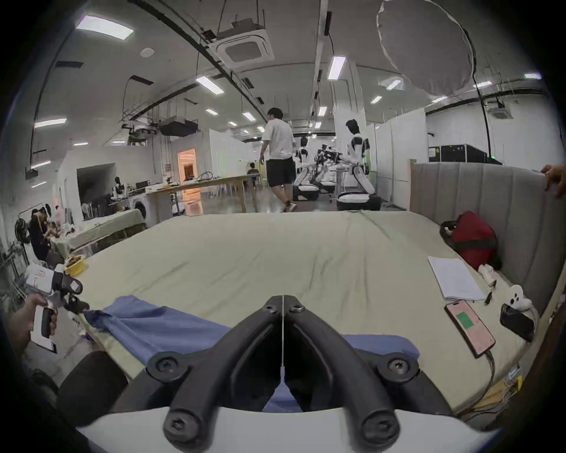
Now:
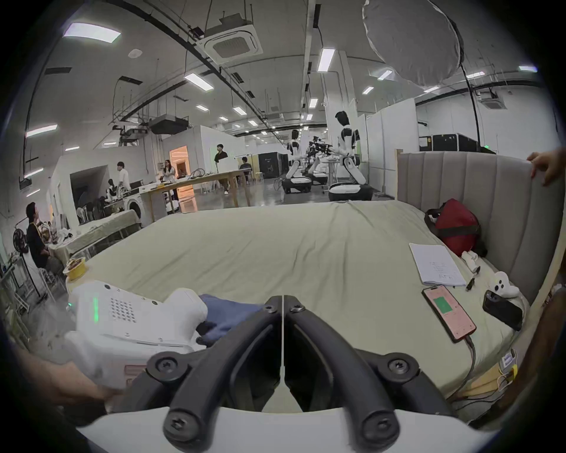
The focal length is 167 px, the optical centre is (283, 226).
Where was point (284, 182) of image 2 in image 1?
[291, 189]
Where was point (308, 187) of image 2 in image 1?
[316, 195]
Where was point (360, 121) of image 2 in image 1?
[369, 130]
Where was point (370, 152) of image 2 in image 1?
[379, 162]
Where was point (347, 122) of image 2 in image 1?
[357, 131]
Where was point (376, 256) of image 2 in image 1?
[396, 270]
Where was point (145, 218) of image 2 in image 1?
[150, 219]
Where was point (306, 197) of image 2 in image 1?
[313, 205]
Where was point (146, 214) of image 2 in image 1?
[151, 214]
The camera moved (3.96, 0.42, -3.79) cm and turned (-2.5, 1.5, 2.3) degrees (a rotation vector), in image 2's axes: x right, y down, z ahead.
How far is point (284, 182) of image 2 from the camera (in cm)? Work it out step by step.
In image 1: (291, 189)
Lens distortion: small
Without the rotation = (291, 189) rotated by (2.5, -1.5, -2.3) degrees = (285, 181)
Parallax in x = 285 - 284 = 1 px, too small to triangulate
Depth by eye ≈ 395.1 cm
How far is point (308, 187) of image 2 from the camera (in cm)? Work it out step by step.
In image 1: (316, 195)
Lens distortion: small
Without the rotation = (316, 195) rotated by (2.5, -1.5, -2.3) degrees = (310, 186)
Parallax in x = 310 - 308 = 2 px, too small to triangulate
Depth by eye ≈ 396.3 cm
